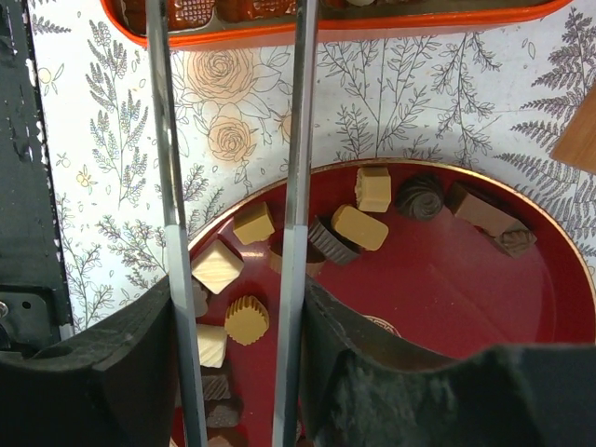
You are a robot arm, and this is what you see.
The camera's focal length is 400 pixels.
Prompt: Given the orange tray at (264, 34), is the red plate at (465, 298) left or right of it in the image?
Response: Right.

Prompt: To get to the red plate at (465, 298), must the brown chocolate at (221, 410) move right or left in the picture?
Response: Right.

Prompt: Suppose the gripper extends 200 millimeters forward. Do the fingertips end up beyond the point level with the orange tray at (264, 34)?
Response: Yep.

Prompt: When the orange tray at (264, 34) is moved to the red plate at (465, 298), is the motion up or down in the image?
Response: Down.

Prompt: Relative to the photo, should the brown chocolate at (221, 410) be pushed down or up so it arrives at the orange tray at (264, 34)?
Response: Up.

Prompt: In this wrist-camera image, is the orange tray at (264, 34) farther from the camera than the brown chocolate at (221, 410) or closer to it?
Response: Closer.

